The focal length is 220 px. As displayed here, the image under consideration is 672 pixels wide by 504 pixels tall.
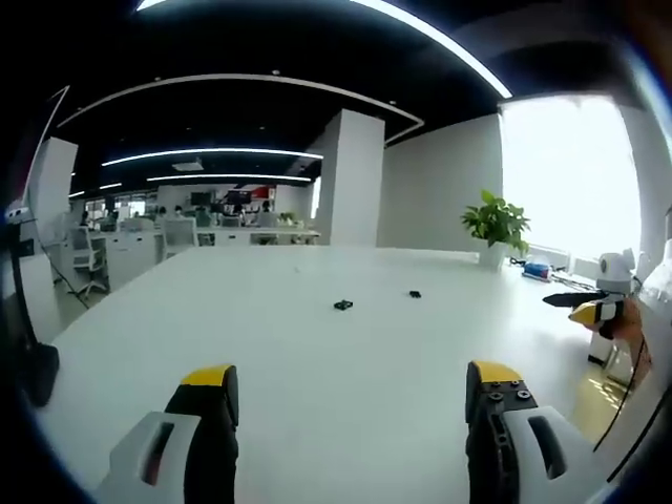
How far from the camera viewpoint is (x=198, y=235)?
2.24 meters

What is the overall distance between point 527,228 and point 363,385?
113.3 cm

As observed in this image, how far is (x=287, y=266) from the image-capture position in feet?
2.11

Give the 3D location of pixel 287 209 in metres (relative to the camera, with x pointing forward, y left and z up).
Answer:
(5.434, 1.484, 1.398)

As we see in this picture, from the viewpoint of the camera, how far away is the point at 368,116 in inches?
107.83

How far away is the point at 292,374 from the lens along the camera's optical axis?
184 mm

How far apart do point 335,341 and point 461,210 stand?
2.79m

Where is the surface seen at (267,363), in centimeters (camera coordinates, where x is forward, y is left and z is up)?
(19.5, 7.7, -9.8)

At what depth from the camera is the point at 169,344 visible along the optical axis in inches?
7.19

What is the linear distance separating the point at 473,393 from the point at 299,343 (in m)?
0.20

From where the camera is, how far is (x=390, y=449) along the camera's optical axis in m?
0.11

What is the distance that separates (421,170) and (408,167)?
326 millimetres

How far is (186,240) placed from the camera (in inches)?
76.19

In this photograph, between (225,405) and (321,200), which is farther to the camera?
(321,200)

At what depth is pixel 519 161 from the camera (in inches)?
67.43

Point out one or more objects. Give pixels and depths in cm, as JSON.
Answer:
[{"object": "white pillar", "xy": [352, 179], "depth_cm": 289.9}, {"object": "potted plant", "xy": [494, 226], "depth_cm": 83.8}, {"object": "white table", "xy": [315, 347], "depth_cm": 23.7}]

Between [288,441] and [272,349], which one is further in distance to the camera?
[272,349]

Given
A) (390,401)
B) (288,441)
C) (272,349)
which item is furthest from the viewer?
(272,349)
